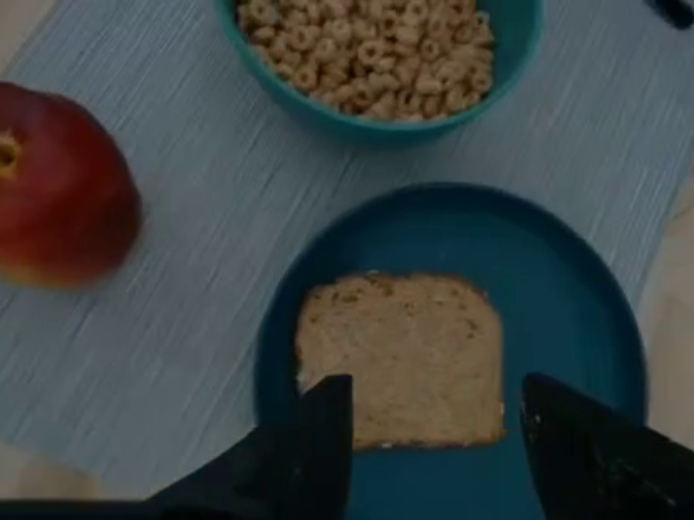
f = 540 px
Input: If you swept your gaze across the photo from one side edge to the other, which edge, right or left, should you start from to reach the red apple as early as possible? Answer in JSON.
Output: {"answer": "left"}
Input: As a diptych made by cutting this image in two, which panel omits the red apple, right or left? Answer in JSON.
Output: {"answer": "right"}
